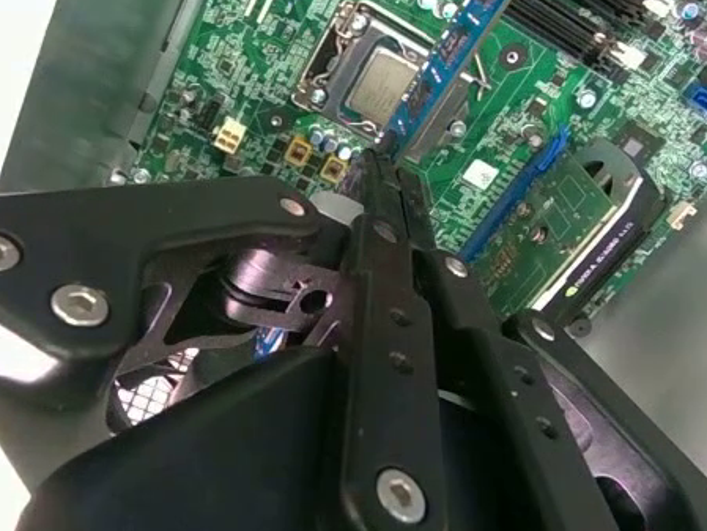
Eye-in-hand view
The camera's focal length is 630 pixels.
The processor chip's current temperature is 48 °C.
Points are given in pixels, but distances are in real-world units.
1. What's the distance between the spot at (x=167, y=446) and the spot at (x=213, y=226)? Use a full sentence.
Taking depth into account, the spot at (x=167, y=446) and the spot at (x=213, y=226) are 0.041 m apart.
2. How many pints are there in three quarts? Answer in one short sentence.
There are six pints in three quarts.
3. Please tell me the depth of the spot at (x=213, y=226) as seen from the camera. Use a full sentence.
The distance between the lens and the spot at (x=213, y=226) is 0.099 m.
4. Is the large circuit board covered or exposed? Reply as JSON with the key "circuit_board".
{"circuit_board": "exposed"}
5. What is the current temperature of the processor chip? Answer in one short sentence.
The processor chip is at 48 °C.
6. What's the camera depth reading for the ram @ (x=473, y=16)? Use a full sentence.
The z-distance from the camera to the ram @ (x=473, y=16) is 0.179 m.
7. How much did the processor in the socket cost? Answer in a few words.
Can't tell from the photo.
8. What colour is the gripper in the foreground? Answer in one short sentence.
The gripper is black.
